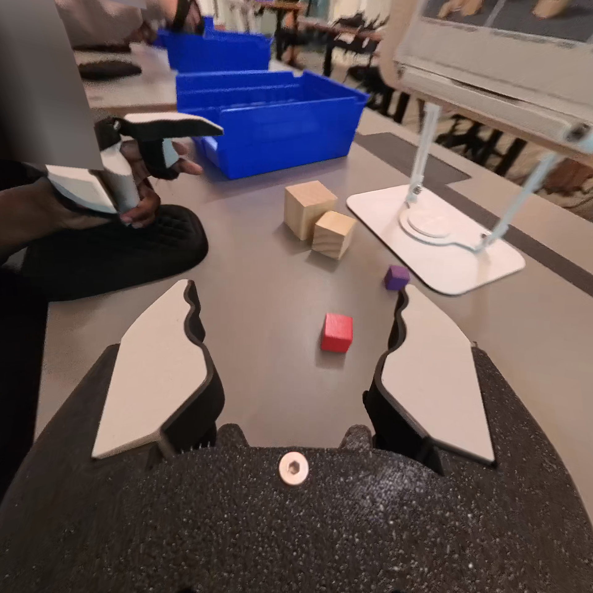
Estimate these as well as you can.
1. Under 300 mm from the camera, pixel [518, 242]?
No.
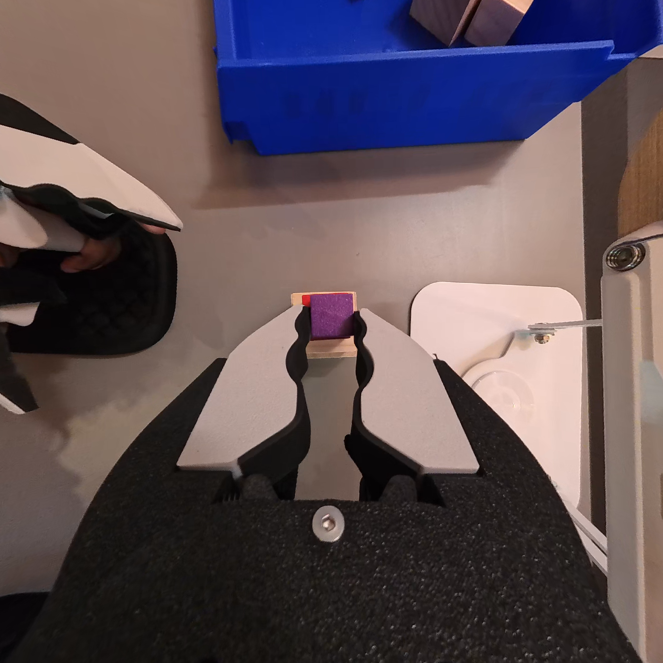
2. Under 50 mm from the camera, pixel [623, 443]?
No.
